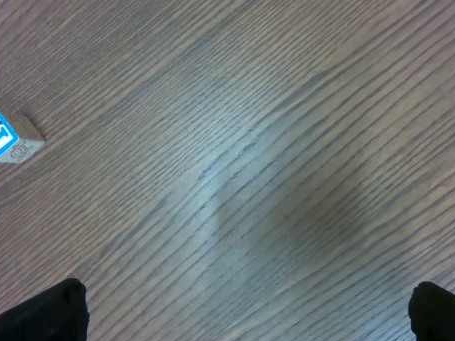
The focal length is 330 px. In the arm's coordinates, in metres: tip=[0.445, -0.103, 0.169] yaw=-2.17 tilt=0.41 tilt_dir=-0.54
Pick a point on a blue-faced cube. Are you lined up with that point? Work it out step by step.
Blue-faced cube: at (6, 136)
Spot straight below the gripper: (262, 217)
Gap right in the picture ≈ -0.199 m
Gap up in the picture ≈ 0.064 m
Picture right, in the arm's axes = (cos(yaw), sin(yaw)) = (cos(-2.17), sin(-2.17)) = (-0.564, -0.826)
Picture up, in the arm's axes = (-sin(yaw), cos(yaw)) = (0.826, -0.564)
Move = gap right * picture right + gap up * picture up = -0.199 * (-0.564, -0.826) + 0.064 * (0.826, -0.564) = (0.165, 0.128) m
Target = tip + move = (0.445, -0.103) + (0.165, 0.128) = (0.610, 0.025) m
Length of the move = sqrt(0.165^2 + 0.128^2) = 0.209 m
Lined up (within 0.02 m)? 0.209 >= 0.02, so no
